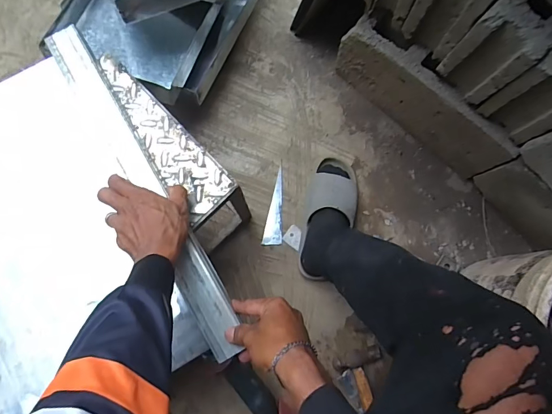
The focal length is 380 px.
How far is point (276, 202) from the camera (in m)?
0.846
